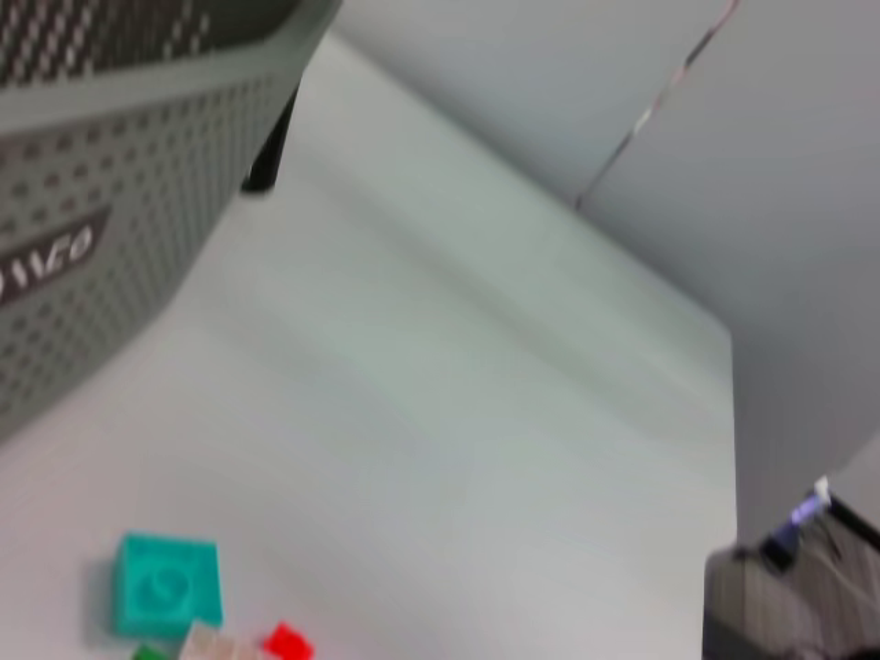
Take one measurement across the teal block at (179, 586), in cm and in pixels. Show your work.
True size ~ 3.2 cm
Endpoints: (116, 585), (219, 588)
Size in pixels = sqrt((219 - 116)**2 + (588 - 585)**2) = 103 px
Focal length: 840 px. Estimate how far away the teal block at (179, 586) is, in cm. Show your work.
Distance from the camera = focal length * true size / size in pixels = 840 * 3.2 / 103 = 26.1 cm
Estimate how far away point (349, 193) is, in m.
0.589
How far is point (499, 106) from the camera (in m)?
0.872
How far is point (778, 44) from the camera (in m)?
0.784
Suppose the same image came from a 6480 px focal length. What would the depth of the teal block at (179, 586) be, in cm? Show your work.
Distance from the camera = focal length * true size / size in pixels = 6480 * 3.2 / 103 = 201.3 cm
